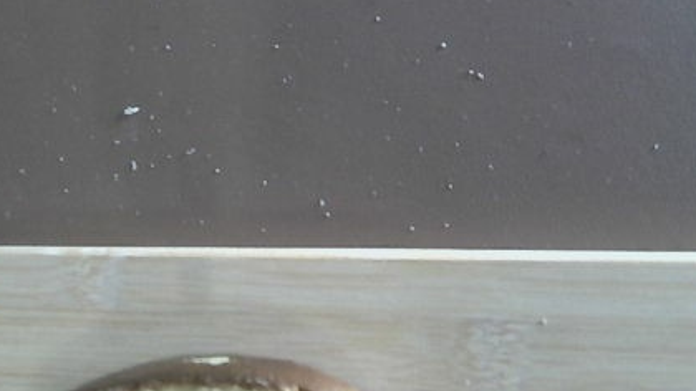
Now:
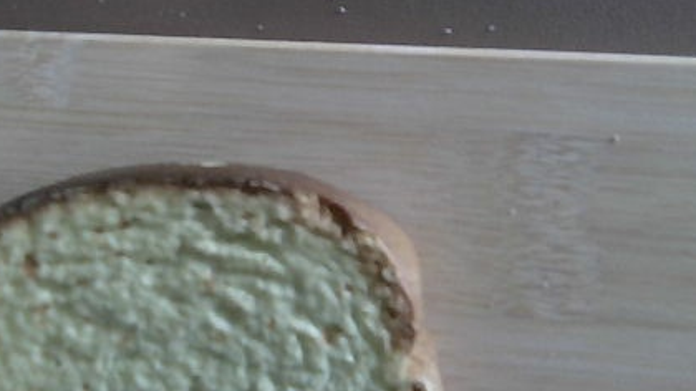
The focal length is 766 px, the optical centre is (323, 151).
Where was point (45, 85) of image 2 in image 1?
[97, 292]
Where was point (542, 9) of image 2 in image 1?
[485, 208]
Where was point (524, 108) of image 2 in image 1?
[469, 300]
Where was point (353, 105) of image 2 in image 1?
[336, 301]
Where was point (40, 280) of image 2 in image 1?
out of view
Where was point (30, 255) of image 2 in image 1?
out of view
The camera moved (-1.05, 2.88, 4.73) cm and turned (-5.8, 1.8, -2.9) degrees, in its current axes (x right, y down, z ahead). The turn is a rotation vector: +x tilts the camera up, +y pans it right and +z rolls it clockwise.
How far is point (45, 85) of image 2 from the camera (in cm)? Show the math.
In image 1: (97, 292)
Lens distortion: small
Corrected for the turn = (97, 292) rotated by (5.8, -1.8, 2.9) degrees = (69, 202)
Shift in y = 202 − 85 = 117 px
Pixels from centre = 202 − 151 = 51 px
Depth = (focal length × move down − pixels from centre × move ahead) ÷ shift = (766 × 2.88 − 51 × 4.73) ÷ 117 = (2206.08 − 241.23) ÷ 117 = 1964.85 ÷ 117 = 16.8 cm
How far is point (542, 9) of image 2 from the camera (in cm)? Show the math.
In image 1: (485, 208)
Lens distortion: small
Corrected for the turn = (485, 208) rotated by (5.8, -1.8, 2.9) degrees = (458, 138)
Shift in y = 138 − 9 = 129 px
Pixels from centre = 138 − 151 = -13 px
Depth = (focal length × move down − pixels from centre × move ahead) ÷ shift = (766 × 2.88 − (-13) × 4.73) ÷ 129 = (2206.08 − (-61.49)) ÷ 129 = 2267.57 ÷ 129 = 17.6 cm
